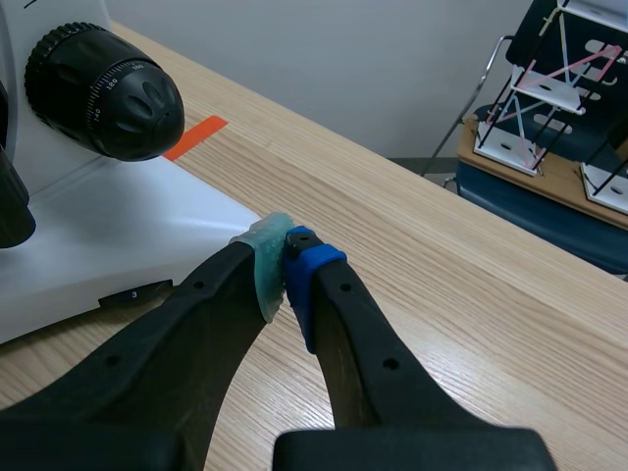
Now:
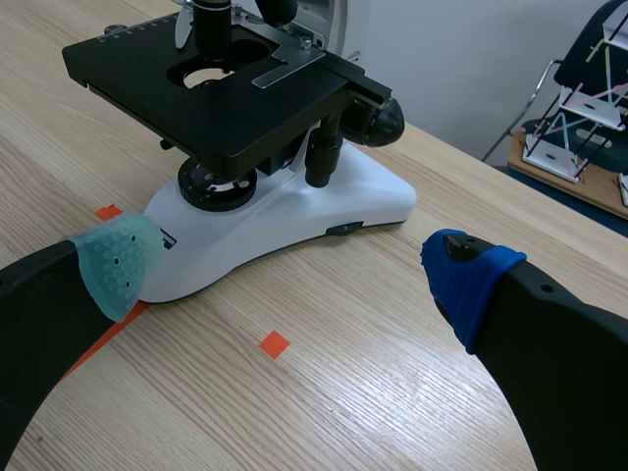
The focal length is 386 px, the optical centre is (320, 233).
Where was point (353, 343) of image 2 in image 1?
out of view
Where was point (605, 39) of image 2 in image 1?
[559, 7]
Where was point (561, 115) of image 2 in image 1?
[514, 98]
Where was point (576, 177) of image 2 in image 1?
[534, 169]
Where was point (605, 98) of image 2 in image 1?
[562, 77]
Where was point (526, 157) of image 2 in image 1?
[478, 148]
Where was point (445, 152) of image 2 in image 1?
[344, 152]
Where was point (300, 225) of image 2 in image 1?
[20, 306]
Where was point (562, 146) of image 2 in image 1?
[518, 134]
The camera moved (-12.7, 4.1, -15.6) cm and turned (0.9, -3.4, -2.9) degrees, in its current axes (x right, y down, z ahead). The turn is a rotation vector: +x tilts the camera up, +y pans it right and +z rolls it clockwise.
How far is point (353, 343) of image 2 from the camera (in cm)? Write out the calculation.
Match in image 1: out of view, so can't triangulate
Depth by eye ≈ 34.0 cm
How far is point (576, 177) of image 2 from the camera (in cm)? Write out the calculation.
Match in image 1: (534, 169)
Lens distortion: small
Corrected for the turn = (534, 169) rotated by (-0.9, 3.4, 2.9) degrees = (567, 185)
Disparity in x = 567 - 576 = -9 px, too small to triangulate
Depth by eye ≈ 103.7 cm
